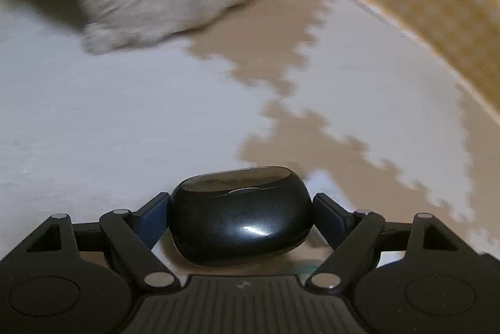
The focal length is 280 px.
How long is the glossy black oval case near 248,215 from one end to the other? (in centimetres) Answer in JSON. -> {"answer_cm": 7.4}
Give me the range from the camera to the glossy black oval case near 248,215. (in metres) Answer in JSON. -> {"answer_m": 0.131}
